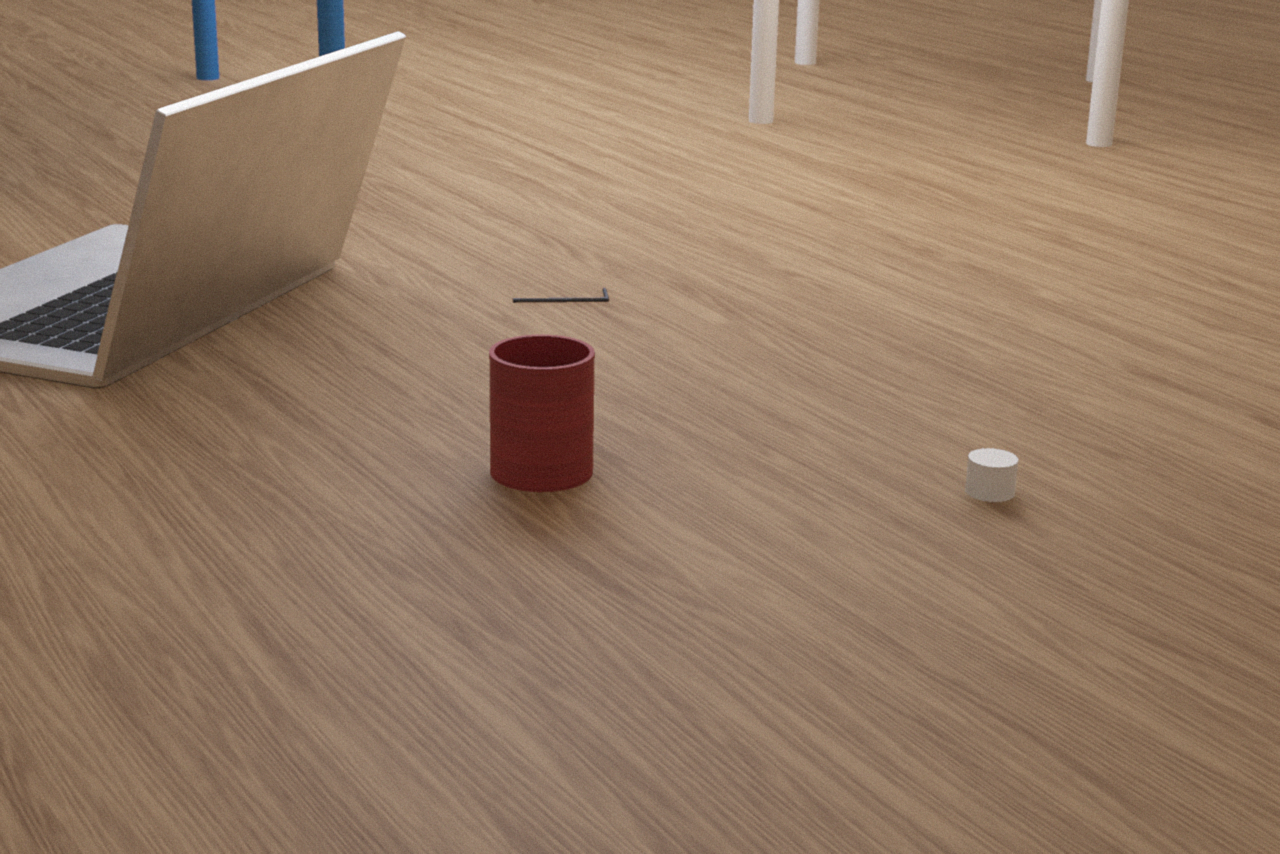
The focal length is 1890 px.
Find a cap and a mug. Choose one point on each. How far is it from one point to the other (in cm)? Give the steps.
Cap: pixel (991, 475), depth ~ 115.9 cm
Mug: pixel (541, 412), depth ~ 114.5 cm
Gap across the image ~ 27.8 cm
Depth gap = 115.9 - 114.5 = 1.4 cm
Total distance = sqrt(gap across the image**2 + depth gap**2) = sqrt(27.8**2 + 1.4**2) = 27.8 cm
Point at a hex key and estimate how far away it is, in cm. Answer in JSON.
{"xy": [564, 299], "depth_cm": 152.1}
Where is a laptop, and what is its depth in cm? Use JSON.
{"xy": [206, 222], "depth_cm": 134.0}
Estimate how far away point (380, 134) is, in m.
2.07
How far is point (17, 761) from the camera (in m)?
0.86
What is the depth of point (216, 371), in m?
1.35
